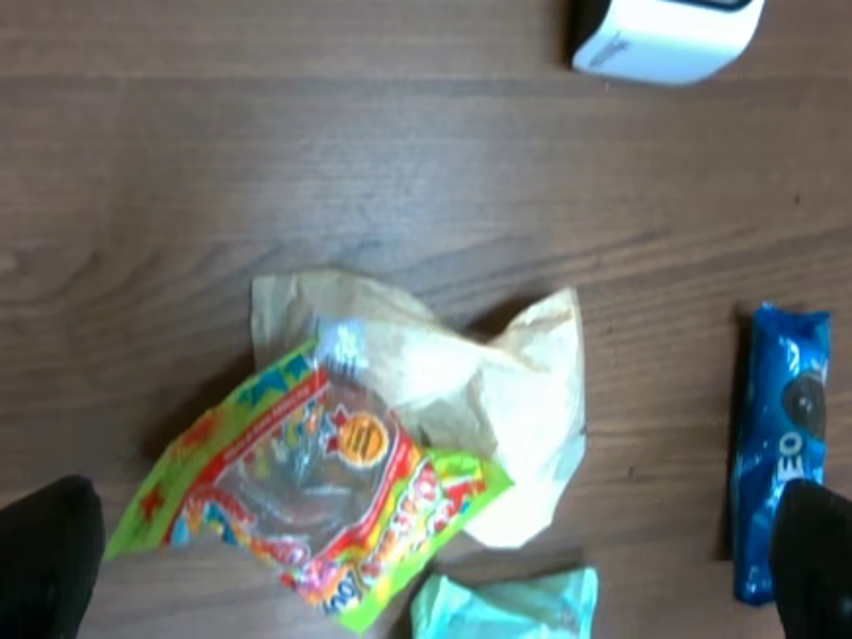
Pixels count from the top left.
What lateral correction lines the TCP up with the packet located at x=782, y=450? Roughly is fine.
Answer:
22 centimetres right.
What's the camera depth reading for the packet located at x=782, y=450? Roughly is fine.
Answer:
40 centimetres.
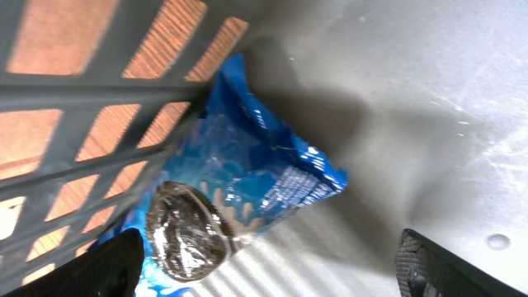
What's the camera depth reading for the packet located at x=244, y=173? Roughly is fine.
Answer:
10 centimetres.
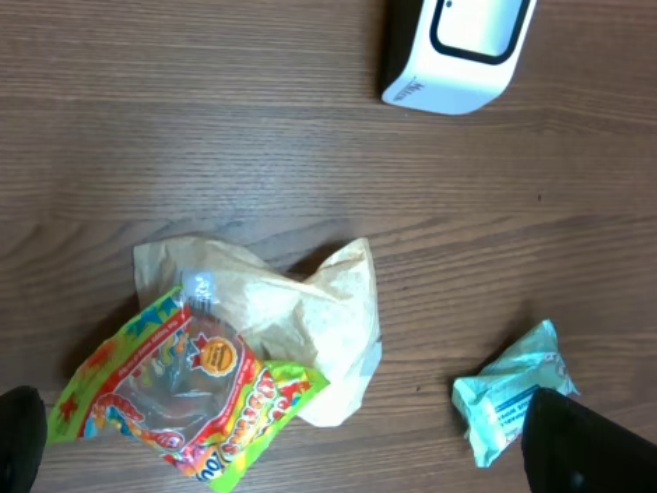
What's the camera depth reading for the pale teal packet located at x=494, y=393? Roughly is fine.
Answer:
39 centimetres.
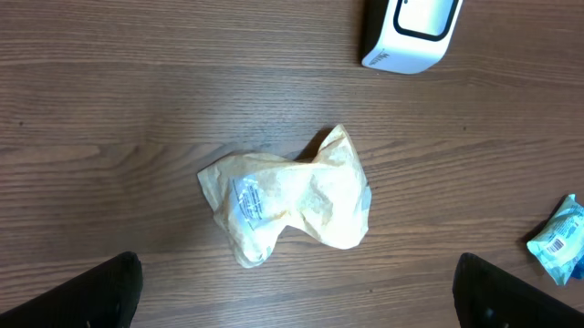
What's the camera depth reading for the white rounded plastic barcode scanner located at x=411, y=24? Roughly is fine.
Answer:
32 centimetres.
